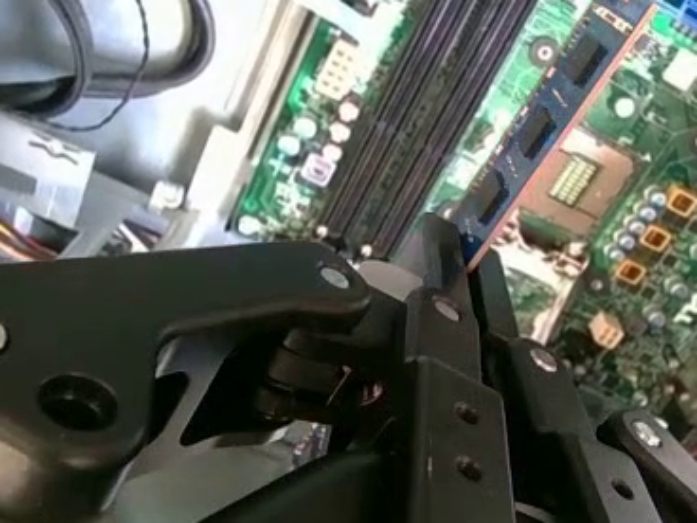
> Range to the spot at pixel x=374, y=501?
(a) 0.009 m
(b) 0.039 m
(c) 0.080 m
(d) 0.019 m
c
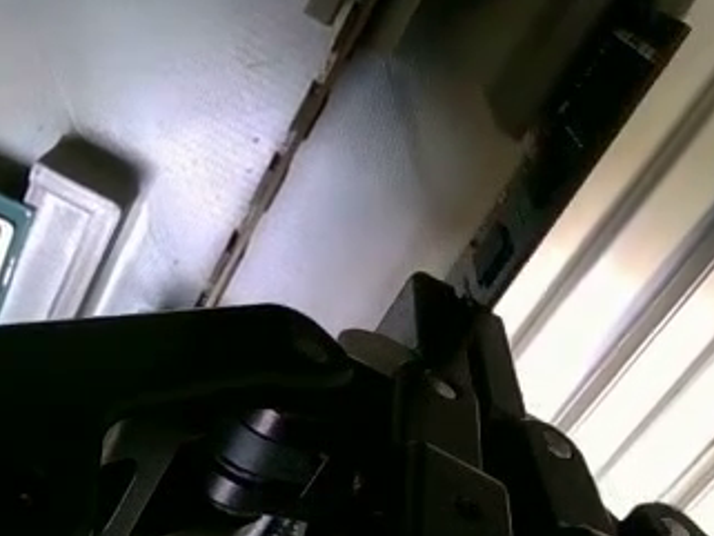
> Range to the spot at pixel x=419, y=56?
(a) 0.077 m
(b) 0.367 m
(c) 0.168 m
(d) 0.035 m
c
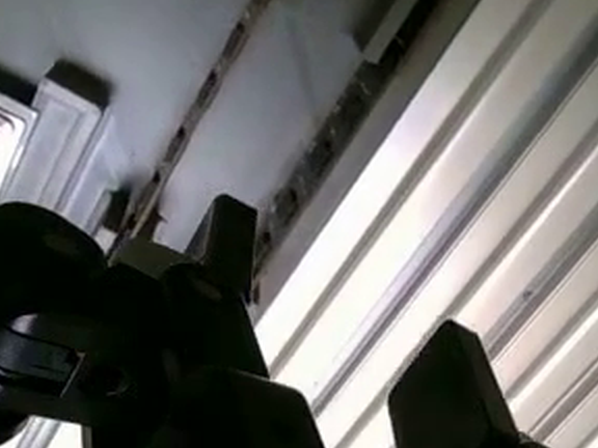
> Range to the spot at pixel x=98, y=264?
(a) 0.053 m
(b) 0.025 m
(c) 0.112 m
c
